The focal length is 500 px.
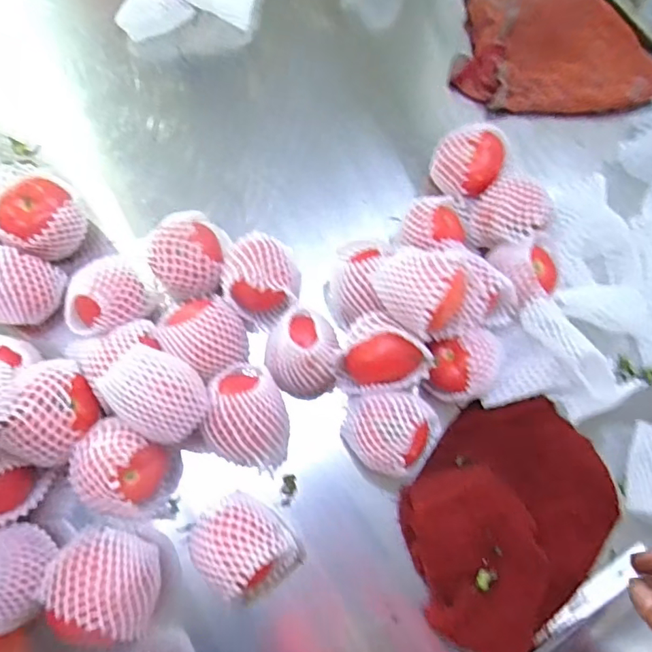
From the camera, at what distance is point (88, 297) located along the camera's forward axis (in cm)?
46.4

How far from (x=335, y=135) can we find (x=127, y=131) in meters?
0.25

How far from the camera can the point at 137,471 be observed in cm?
44.0

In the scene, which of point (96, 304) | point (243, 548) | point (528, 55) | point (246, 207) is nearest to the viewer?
point (243, 548)

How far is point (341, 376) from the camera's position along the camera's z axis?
0.49 metres

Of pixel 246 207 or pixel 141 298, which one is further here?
pixel 246 207

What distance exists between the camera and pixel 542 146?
0.64 meters

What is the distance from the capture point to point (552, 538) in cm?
45.9

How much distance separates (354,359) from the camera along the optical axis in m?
0.47

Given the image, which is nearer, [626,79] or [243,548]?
[243,548]

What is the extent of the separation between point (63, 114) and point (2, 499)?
0.44 meters

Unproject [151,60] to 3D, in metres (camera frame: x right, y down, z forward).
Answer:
(-0.219, -0.332, 0.630)

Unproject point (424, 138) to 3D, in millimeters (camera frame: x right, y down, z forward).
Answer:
(118, -225, 603)

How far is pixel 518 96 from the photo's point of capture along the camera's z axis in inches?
23.70

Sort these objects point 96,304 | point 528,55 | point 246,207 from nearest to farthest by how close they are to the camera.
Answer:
point 96,304 < point 246,207 < point 528,55

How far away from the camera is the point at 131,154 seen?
1.932 feet

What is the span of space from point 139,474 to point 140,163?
1.165ft

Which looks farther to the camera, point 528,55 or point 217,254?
point 528,55

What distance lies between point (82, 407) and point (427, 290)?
0.32 metres

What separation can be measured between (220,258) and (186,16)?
361mm

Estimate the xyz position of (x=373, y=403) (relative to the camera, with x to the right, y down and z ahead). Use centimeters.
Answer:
(4.3, 7.1, 45.6)

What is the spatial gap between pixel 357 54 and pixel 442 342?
42.3cm

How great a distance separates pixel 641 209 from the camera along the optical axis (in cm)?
57.6
